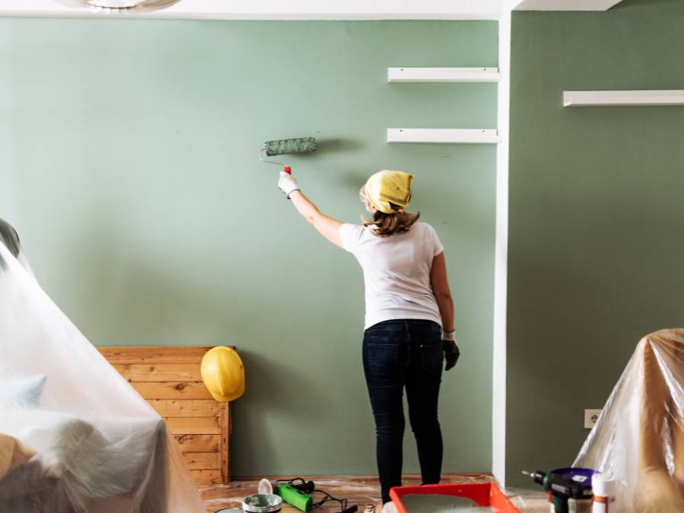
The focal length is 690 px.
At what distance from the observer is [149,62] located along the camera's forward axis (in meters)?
2.93

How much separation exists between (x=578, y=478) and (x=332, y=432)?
1802mm

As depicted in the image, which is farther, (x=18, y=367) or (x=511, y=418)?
(x=511, y=418)

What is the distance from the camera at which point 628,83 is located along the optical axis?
2.88 metres

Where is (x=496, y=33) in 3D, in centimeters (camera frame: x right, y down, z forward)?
(67, -96, 300)

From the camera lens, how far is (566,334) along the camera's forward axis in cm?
295

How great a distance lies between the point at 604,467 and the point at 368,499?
1350 millimetres

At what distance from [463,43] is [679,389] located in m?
1.83

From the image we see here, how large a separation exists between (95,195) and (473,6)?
1.81m

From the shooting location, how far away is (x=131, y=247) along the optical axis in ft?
9.77

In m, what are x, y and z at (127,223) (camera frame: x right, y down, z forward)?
(-0.93, -0.14, 2.97)

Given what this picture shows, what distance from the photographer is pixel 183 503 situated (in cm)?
202

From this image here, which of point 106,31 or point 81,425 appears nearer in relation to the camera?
point 81,425

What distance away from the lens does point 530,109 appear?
2873 mm

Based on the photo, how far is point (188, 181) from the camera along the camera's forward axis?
2.97 meters

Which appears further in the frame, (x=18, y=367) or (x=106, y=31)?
(x=106, y=31)

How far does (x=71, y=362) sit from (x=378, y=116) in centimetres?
169

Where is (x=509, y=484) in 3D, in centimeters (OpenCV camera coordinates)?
(71, 97, 294)

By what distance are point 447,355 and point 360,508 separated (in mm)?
699

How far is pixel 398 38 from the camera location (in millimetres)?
2972

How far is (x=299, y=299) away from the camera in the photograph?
3022 millimetres
